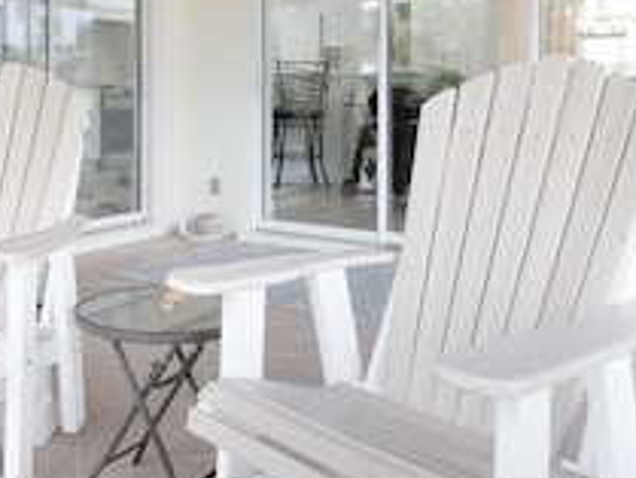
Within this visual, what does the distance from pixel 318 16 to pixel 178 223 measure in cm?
169

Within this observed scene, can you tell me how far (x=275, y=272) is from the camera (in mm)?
1766

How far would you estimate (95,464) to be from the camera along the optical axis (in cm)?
231

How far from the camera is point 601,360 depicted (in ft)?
4.58

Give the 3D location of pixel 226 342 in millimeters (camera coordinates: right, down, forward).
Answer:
(-194, 202, 1745)

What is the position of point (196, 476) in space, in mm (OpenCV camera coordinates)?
(-332, 607, 2287)

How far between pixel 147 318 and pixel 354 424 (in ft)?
2.28

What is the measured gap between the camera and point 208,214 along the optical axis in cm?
572

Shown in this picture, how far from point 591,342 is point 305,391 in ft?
1.89

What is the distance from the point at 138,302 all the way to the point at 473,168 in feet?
2.99

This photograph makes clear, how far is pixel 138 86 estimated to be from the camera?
216 inches

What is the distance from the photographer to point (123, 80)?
5.37m

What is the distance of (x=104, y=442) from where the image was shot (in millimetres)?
2469

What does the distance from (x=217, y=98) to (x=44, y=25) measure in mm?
1329

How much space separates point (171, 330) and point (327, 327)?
36 cm

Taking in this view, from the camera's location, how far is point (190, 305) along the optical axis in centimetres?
220

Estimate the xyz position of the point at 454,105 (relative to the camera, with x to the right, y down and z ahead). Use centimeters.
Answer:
(31, -32, 206)

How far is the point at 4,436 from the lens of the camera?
214cm
